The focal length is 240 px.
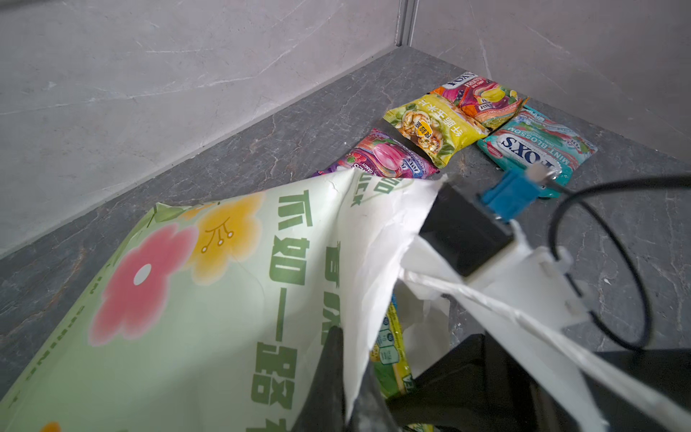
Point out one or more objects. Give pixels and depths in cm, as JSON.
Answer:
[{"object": "paper bag", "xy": [209, 298], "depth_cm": 11.3}]

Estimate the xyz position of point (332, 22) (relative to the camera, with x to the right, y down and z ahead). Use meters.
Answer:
(-0.028, -0.361, 0.512)

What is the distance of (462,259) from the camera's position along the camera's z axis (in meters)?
0.095

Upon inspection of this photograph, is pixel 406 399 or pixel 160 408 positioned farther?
pixel 406 399

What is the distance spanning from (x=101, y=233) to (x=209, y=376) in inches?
14.52

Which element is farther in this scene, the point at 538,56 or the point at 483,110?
the point at 538,56

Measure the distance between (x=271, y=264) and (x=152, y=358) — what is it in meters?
0.062

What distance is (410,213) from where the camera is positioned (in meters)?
0.095

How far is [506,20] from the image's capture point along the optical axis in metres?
0.518

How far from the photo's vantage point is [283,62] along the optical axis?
48.1 centimetres

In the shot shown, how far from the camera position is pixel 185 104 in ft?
1.312

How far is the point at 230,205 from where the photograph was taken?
0.474ft

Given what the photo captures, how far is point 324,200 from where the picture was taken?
0.421 ft

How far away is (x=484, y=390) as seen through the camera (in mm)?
102

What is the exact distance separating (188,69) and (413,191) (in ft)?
1.424

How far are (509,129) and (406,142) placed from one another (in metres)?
0.169

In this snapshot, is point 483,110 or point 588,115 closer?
point 483,110

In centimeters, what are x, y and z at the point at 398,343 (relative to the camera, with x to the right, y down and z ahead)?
(3.2, 7.7, 14.4)
